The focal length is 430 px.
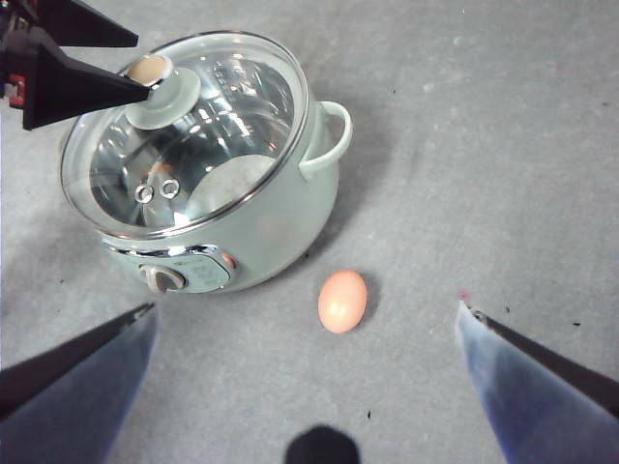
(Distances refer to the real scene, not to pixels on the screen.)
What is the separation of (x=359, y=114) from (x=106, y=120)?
0.911 feet

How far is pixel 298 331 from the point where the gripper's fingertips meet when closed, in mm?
290

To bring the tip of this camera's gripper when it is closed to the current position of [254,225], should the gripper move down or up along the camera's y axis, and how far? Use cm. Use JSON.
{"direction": "up", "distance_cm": 3.0}

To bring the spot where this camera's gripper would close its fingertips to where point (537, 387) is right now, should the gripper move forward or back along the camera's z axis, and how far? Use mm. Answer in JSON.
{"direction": "back", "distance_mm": 38}

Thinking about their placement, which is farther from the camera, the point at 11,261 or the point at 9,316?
the point at 11,261

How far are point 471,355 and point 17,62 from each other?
0.288 meters

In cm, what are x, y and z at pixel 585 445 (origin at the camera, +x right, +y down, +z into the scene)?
(5.1, 4.1, 8.2)

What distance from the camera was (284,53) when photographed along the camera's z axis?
1.328 ft

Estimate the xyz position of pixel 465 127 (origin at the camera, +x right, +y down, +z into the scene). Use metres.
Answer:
(0.163, -0.114, 0.481)

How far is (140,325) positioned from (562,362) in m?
0.101

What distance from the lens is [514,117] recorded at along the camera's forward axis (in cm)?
47.1

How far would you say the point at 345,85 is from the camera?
0.559 metres

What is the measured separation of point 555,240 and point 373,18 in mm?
398

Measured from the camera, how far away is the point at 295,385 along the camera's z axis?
1.279ft

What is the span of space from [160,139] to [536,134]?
393 millimetres

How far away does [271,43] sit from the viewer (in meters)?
0.414

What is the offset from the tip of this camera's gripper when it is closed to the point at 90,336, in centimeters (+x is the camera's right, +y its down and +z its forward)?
(-5.2, -0.1, -3.3)

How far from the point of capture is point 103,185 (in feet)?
1.344

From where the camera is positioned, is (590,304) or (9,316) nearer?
(590,304)

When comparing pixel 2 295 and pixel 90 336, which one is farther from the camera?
pixel 2 295

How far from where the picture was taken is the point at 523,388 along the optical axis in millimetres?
101

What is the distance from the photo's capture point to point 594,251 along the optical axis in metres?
0.381

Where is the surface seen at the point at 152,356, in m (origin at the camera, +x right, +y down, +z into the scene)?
(-0.165, 0.126, 0.438)

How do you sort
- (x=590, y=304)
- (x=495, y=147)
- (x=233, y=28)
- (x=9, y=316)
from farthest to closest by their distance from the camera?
1. (x=233, y=28)
2. (x=9, y=316)
3. (x=495, y=147)
4. (x=590, y=304)

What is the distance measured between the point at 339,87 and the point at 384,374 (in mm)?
360

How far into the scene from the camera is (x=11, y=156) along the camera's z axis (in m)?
0.661

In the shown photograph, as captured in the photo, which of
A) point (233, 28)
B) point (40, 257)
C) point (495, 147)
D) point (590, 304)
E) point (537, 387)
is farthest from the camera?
point (233, 28)
